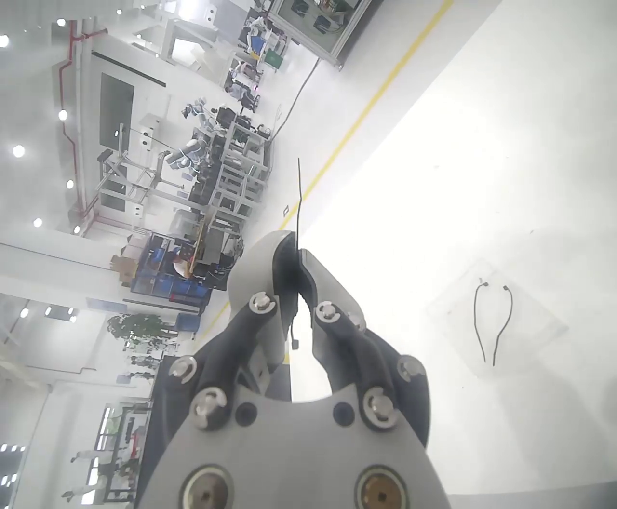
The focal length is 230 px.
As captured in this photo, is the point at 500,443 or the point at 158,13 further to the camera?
the point at 158,13

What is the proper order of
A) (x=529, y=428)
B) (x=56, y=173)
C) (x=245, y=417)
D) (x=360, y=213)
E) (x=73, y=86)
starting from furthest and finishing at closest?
(x=56, y=173) > (x=73, y=86) > (x=360, y=213) > (x=529, y=428) > (x=245, y=417)

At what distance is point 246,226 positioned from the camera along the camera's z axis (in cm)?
438.2

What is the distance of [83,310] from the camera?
16.287 feet

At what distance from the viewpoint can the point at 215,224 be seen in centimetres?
459.7

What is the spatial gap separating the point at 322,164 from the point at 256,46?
4913mm

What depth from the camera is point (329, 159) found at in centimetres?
225.8

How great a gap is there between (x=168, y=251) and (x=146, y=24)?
193.75 inches

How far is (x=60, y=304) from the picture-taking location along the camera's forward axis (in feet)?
13.92

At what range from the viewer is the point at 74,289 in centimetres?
412.4

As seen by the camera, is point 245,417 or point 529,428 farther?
point 529,428

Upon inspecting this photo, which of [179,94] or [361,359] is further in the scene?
[179,94]

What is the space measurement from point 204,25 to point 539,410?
7162 mm

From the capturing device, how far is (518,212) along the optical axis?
263mm

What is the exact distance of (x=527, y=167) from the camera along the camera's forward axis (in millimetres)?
265

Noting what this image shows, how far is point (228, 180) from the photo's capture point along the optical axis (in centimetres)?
398.4

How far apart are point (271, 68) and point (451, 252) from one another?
23.423 feet

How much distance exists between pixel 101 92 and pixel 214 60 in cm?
256.6

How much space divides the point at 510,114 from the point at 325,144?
2335mm

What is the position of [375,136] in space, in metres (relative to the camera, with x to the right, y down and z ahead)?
(0.575, -0.896, 1.722)

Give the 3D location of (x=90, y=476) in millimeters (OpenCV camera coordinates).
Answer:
(-3606, 3830, 3449)

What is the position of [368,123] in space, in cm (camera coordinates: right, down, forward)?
(56.1, -106.5, 184.0)

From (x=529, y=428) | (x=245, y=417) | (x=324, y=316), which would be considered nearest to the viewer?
(x=245, y=417)
